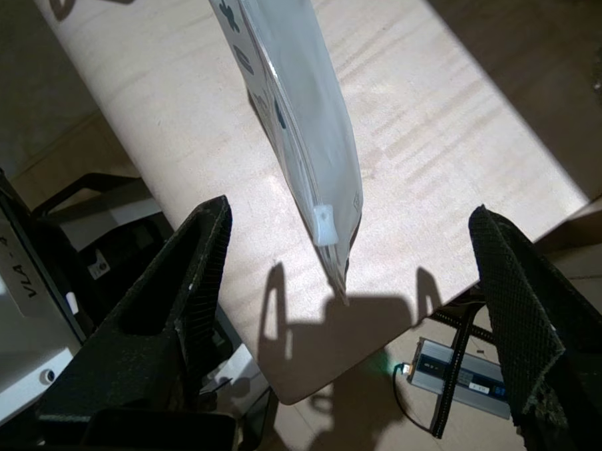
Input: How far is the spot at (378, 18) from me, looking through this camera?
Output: ~262 millimetres
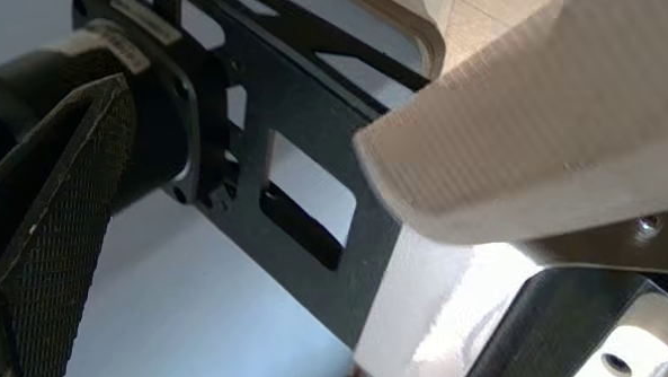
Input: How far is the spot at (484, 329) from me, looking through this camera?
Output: ~282 millimetres
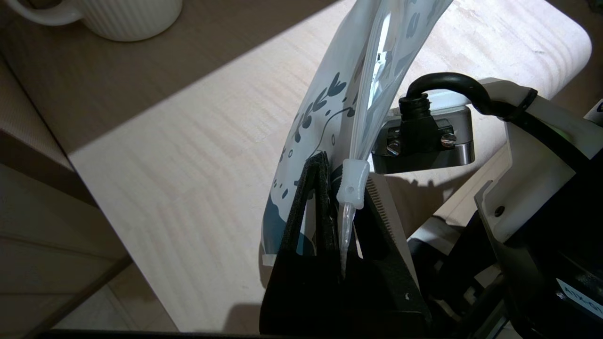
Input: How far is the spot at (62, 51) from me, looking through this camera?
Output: ~256 millimetres
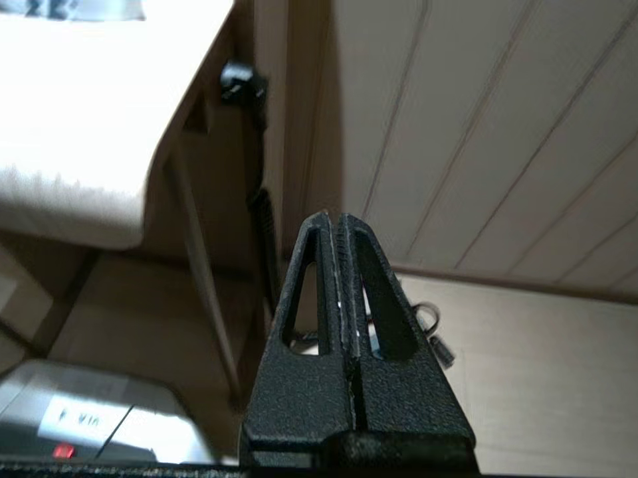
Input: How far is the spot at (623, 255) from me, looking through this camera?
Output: ~915 millimetres
